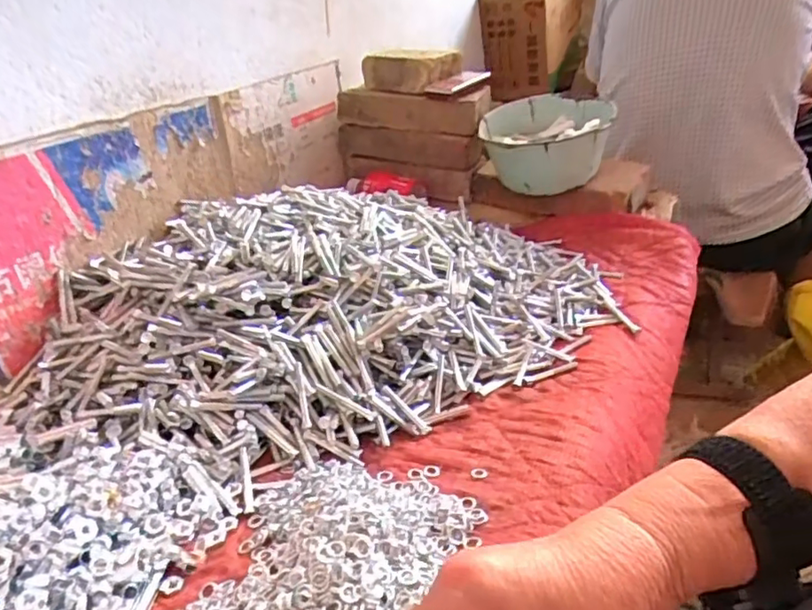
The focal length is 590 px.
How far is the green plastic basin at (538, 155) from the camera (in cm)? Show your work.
Edges: (477, 134), (608, 134)
Actual size ≈ 19.2 cm
Apparent size = 608 − 477 = 131 px
Depth = focal length × actual size ÷ apparent size = 590 × 19.2 ÷ 131 = 86.5 cm
